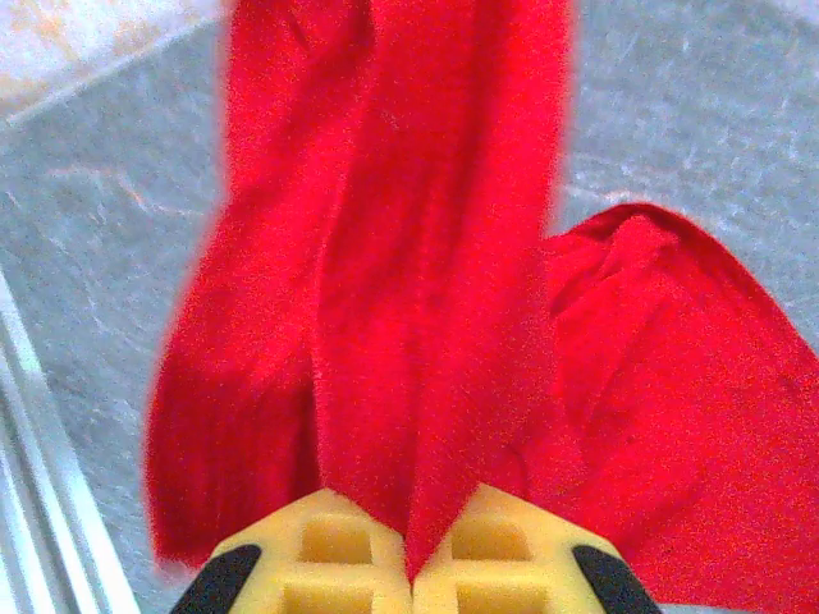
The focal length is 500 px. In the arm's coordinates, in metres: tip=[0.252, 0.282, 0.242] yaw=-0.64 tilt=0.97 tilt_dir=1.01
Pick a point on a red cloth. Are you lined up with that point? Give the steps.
Red cloth: pixel (623, 431)
Going straight down, the gripper lands at: (456, 552)
Gap right in the picture ≈ 0.097 m
Gap up in the picture ≈ 0.059 m
Picture right, in the arm's axes = (cos(yaw), sin(yaw)) = (cos(-0.64), sin(-0.64)) = (0.802, -0.597)
Picture up, in the arm's axes = (-sin(yaw), cos(yaw)) = (0.597, 0.802)
Move = gap right * picture right + gap up * picture up = 0.097 * (0.802, -0.597) + 0.059 * (0.597, 0.802) = (0.113, -0.011) m
Goal = tip + move = (0.252, 0.282) + (0.113, -0.011) = (0.365, 0.271) m
Length of the move = sqrt(0.113^2 + (-0.011)^2) = 0.114 m
Lined up (within 0.02 m)? 0.114 >= 0.02, so no
